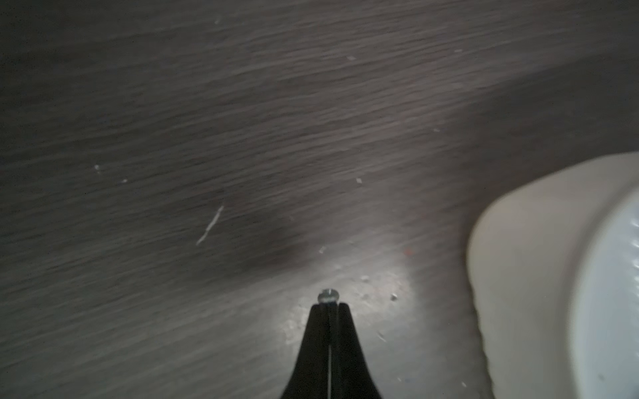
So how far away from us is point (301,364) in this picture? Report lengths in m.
0.063 metres
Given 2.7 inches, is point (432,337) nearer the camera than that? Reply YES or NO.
NO
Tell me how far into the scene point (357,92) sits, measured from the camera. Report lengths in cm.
12.5 centimetres
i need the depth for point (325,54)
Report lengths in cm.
12.0 centimetres
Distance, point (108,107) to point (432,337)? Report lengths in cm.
21.7 centimetres
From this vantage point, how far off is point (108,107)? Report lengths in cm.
10.6 centimetres
